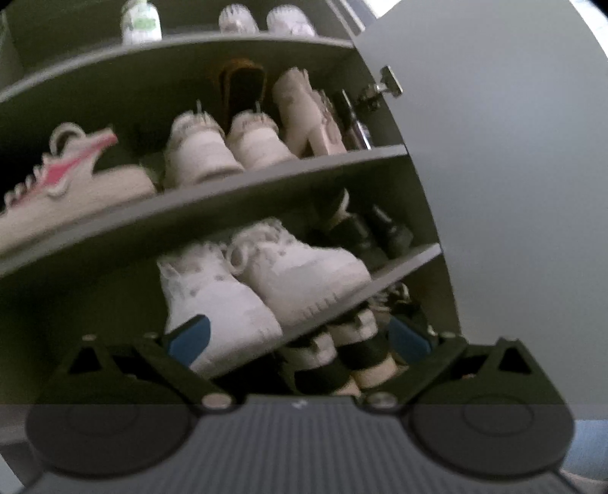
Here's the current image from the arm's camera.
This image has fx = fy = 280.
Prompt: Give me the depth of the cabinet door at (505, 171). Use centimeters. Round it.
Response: 29 centimeters

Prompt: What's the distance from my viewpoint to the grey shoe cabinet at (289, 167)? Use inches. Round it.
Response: 12 inches

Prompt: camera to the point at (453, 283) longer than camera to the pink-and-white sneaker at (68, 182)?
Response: yep

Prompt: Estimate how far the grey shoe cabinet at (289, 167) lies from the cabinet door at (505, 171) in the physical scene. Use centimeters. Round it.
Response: 29 centimeters

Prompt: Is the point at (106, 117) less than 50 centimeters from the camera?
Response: yep

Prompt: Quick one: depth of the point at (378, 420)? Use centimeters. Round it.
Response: 5 centimeters

